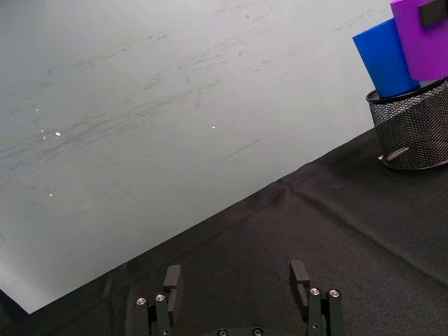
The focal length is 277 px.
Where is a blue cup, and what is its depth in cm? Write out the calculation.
Location: (386, 57)
Endpoints: (372, 27), (399, 94)
Apparent span = √((399 - 372)² + (94 - 27)²) = 72 px
Real span ≈ 8.2 cm
Distance = focal length × real span / apparent span = 277 × 8.2 / 72 = 31.5 cm
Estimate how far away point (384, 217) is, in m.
0.300
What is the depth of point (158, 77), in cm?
61.4
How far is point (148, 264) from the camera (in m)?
0.380
